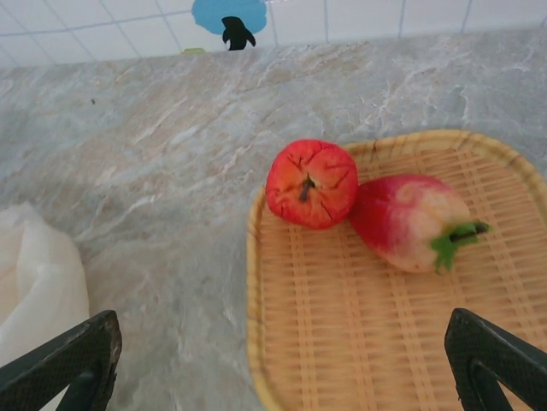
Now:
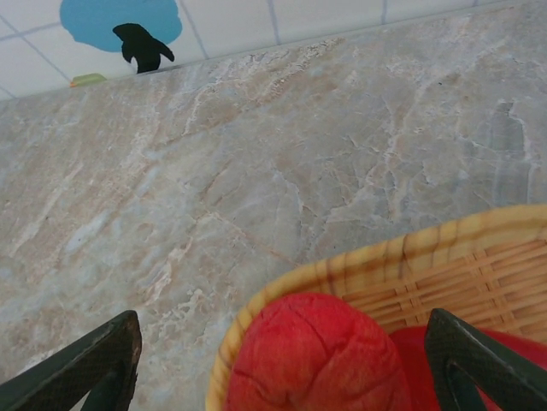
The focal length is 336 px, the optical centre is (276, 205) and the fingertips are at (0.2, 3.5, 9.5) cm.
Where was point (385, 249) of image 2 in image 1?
[364, 143]
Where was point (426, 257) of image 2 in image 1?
[388, 151]
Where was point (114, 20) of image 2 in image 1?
[224, 13]
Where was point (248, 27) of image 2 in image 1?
[309, 29]
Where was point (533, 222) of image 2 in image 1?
[449, 137]
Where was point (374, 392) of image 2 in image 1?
[340, 168]
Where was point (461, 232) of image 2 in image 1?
[408, 139]
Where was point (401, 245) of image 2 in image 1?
[373, 142]
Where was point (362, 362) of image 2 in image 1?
[336, 153]
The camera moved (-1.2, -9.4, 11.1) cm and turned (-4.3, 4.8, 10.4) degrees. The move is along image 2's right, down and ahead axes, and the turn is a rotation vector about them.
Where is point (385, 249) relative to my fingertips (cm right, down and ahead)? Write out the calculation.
Match in image 1: (364, 143)
Lens distortion: small
With the camera's turn undone = (364, 143) rotated by (4.3, -4.8, -10.4) degrees = (321, 105)
Parallax in y = 105 - 249 = -144 px
Pixels from centre = 105 - 205 = -100 px
Depth = (focal length * move down - pixels from centre * move ahead) / parallax = (336 * (-9.4) - (-100) * 11.1) / (-144) = (-3158.4 - (-1110)) / (-144) = -2048.4 / (-144) = 14.2 cm
Right of the camera = (x - centre x) * depth / focal length = (385 - 276) * 14.2 / 336 = 4.6 cm
Down from the camera = (y - centre y) * depth / focal length = (249 - 205) * 14.2 / 336 = 1.9 cm
Offset = (right, down, depth) - fingertips = (4.6, 1.9, 14.2) - (0.2, 3.5, 9.5) = (4.4, -1.6, 4.7) cm
Between the fingers? no
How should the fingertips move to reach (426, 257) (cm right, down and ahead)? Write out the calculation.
Match in image 1: (388, 151)
Lens distortion: small
With the camera's turn undone = (388, 151) rotated by (4.3, -4.8, -10.4) degrees = (346, 110)
Parallax in y = 110 - 257 = -147 px
Pixels from centre = 110 - 205 = -95 px
Depth = (focal length * move down - pixels from centre * move ahead) / parallax = (336 * (-9.4) - (-95) * 11.1) / (-147) = (-3158.4 - (-1054.5)) / (-147) = -2103.9 / (-147) = 14.3 cm
Right of the camera = (x - centre x) * depth / focal length = (426 - 276) * 14.3 / 336 = 6.4 cm
Down from the camera = (y - centre y) * depth / focal length = (257 - 205) * 14.3 / 336 = 2.2 cm
Offset = (right, down, depth) - fingertips = (6.4, 2.2, 14.3) - (0.2, 3.5, 9.5) = (6.2, -1.3, 4.8) cm
Between the fingers? no
